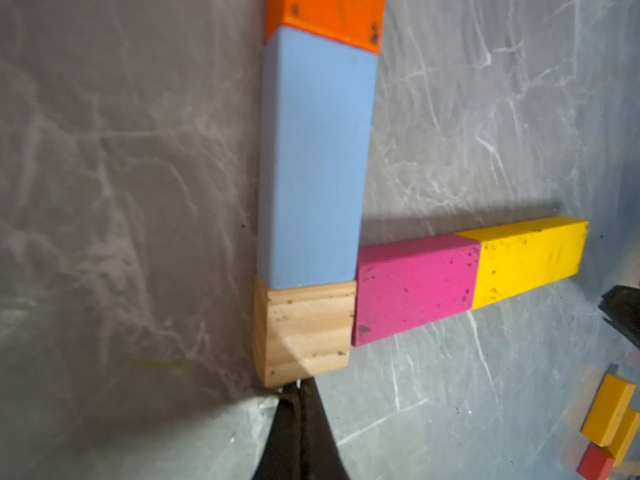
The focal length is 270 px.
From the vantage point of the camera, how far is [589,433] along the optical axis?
0.277 metres

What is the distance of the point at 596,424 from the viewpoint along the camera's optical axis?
0.274 meters

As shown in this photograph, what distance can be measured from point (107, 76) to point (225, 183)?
0.112 feet

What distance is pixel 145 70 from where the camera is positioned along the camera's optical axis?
0.199ft

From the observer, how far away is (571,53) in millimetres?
141

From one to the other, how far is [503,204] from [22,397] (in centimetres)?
19.1

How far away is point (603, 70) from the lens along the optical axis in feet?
0.521

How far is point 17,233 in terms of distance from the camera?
2.18 inches

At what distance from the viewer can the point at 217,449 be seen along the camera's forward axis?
0.092 metres

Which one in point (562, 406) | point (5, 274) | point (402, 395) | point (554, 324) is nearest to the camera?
point (5, 274)

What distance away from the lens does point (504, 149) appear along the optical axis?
132mm

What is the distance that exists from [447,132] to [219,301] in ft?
0.345

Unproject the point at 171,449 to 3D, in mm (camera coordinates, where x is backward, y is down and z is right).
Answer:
(-83, 62, -48)

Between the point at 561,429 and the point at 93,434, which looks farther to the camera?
the point at 561,429

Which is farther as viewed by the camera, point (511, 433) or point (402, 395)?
point (511, 433)

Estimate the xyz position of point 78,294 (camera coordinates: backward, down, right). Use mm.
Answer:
(-63, 13, -61)

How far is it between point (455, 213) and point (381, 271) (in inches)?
2.24

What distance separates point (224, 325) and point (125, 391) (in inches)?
1.21

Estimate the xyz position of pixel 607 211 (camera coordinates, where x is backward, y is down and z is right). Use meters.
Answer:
(-0.202, -0.018, 0.198)

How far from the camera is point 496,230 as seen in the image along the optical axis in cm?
13.1

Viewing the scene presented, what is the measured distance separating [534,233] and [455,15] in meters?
0.094

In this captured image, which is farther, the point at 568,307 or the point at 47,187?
the point at 568,307

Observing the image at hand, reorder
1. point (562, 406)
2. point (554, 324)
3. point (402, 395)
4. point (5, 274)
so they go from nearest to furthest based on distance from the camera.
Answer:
point (5, 274)
point (402, 395)
point (554, 324)
point (562, 406)
